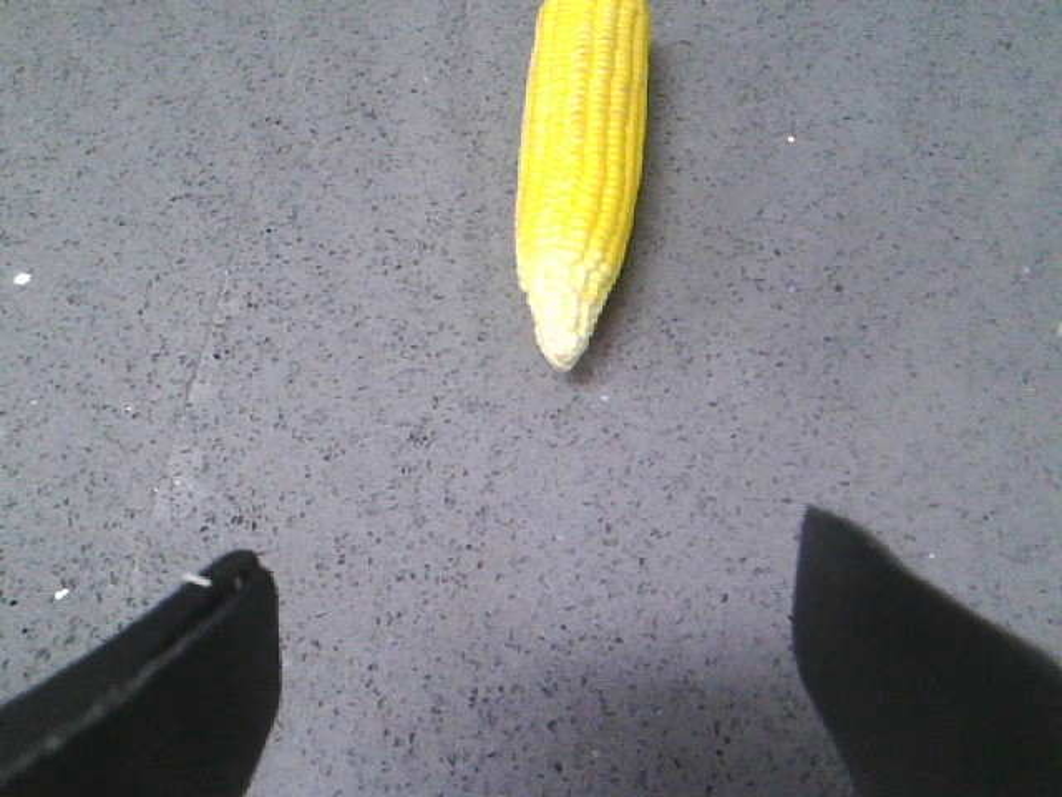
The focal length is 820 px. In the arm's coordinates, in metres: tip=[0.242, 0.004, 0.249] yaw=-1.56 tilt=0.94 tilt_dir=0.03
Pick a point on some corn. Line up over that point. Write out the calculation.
Corn: pixel (588, 75)
Spot straight below the gripper: (562, 760)
Offset right in the picture: about 0.017 m
Offset up in the picture: about 0.230 m
Picture right, in the arm's axes = (cos(yaw), sin(yaw)) = (cos(-1.56), sin(-1.56)) = (0.011, -1.000)
Picture up, in the arm's axes = (-sin(yaw), cos(yaw)) = (1.000, 0.011)
Move = offset right * picture right + offset up * picture up = 0.017 * (0.011, -1.000) + 0.230 * (1.000, 0.011) = (0.230, -0.014) m
Target = tip + move = (0.242, 0.004) + (0.230, -0.014) = (0.472, -0.010) m
Distance to move = sqrt(0.230^2 + (-0.014)^2) = 0.230 m
Lined up to begin with (within 0.02 m)? 0.230 >= 0.02, so no
